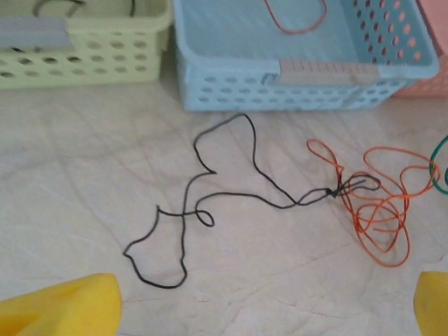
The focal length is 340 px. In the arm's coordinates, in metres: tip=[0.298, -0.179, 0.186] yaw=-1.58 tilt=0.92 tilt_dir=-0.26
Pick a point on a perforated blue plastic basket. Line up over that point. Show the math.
Perforated blue plastic basket: at (371, 50)
Going straight down, the gripper lands at: (189, 307)
Gap right in the picture ≈ 0.159 m
Gap up in the picture ≈ 0.242 m
Picture right, in the arm's axes = (cos(yaw), sin(yaw)) = (cos(-1.58), sin(-1.58)) = (-0.009, -1.000)
Picture up, in the arm's axes = (-sin(yaw), cos(yaw)) = (1.000, -0.009)
Move = gap right × picture right + gap up × picture up = 0.159 × (-0.009, -1.000) + 0.242 × (1.000, -0.009) = (0.241, -0.161) m
New position = tip + move = (0.298, -0.179) + (0.241, -0.161) = (0.539, -0.340) m
Length of the move = √(0.241² + (-0.161)²) = 0.290 m
Lined up already (within 0.02 m)? 0.290 ≥ 0.02, so no
